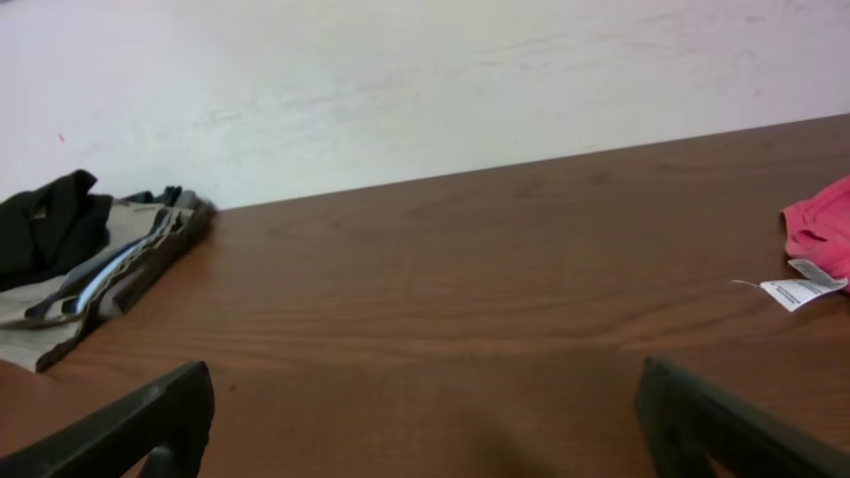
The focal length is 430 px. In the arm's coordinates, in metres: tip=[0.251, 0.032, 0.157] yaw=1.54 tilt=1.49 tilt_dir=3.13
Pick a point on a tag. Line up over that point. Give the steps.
Tag: at (796, 291)
Spot straight below the gripper: below the image
Error right in the image: about 0.230 m
Error up in the image: about 0.182 m
Image right, in the arm's axes = (cos(yaw), sin(yaw)) = (cos(1.54), sin(1.54)) = (0.031, 1.000)
Image up, in the arm's axes = (-sin(yaw), cos(yaw)) = (-1.000, 0.031)
Move = error right * image right + error up * image up = 0.230 * (0.031, 1.000) + 0.182 * (-1.000, 0.031) = (-0.175, 0.236) m
Target = tip + move = (0.251, 0.032) + (-0.175, 0.236) = (0.076, 0.268) m
Distance to move = sqrt((-0.175)^2 + 0.236^2) = 0.294 m
Lined up before the move (within 0.02 m)? 0.294 >= 0.02, so no
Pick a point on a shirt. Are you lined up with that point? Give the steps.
Shirt: at (824, 226)
Spot straight below the gripper: below the image
Error right in the image: about 0.278 m
Error up in the image: about 0.227 m
Image right, in the arm's axes = (cos(yaw), sin(yaw)) = (cos(1.54), sin(1.54)) = (0.031, 1.000)
Image up, in the arm's axes = (-sin(yaw), cos(yaw)) = (-1.000, 0.031)
Move = error right * image right + error up * image up = 0.278 * (0.031, 1.000) + 0.227 * (-1.000, 0.031) = (-0.218, 0.285) m
Target = tip + move = (0.251, 0.032) + (-0.218, 0.285) = (0.033, 0.317) m
Distance to move = sqrt((-0.218)^2 + 0.285^2) = 0.359 m
Lined up (within 0.02 m)? 0.359 >= 0.02, so no
